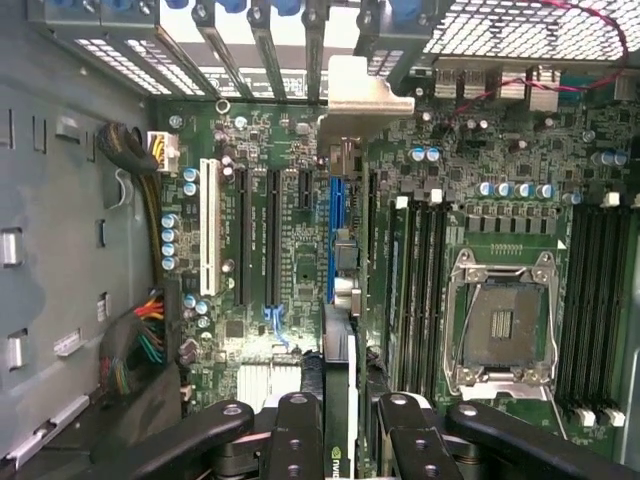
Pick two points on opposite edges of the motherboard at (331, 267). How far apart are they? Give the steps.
Physical size ≈ 31.5 cm
Edge pixels: (163, 261), (630, 279)
Size in pixels = √((630 - 163)² + (279 - 261)²) = 467 px
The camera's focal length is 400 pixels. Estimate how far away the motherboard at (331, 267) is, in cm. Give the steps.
Distance from the camera = focal length × physical size / size in pixels = 400 × 31.5 / 467 = 27.0 cm
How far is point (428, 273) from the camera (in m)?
0.264
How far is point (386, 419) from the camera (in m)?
0.096
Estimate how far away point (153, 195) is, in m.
0.248
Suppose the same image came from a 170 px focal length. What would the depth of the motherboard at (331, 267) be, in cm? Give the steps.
Distance from the camera = focal length × physical size / size in pixels = 170 × 31.5 / 467 = 11.5 cm
